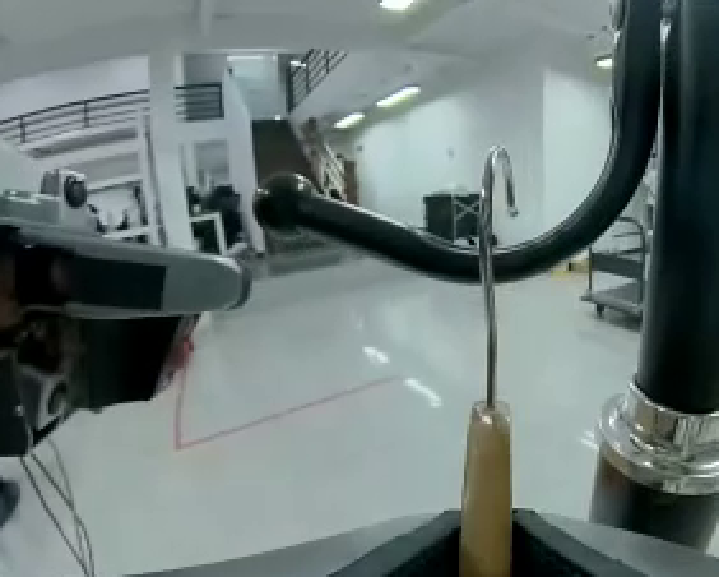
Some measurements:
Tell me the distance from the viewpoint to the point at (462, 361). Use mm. 2306 mm
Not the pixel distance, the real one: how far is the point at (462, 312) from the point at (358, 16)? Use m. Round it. 3.19 m
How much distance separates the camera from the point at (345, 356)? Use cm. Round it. 265 cm
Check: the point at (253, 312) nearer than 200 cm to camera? No
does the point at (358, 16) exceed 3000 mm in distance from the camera Yes
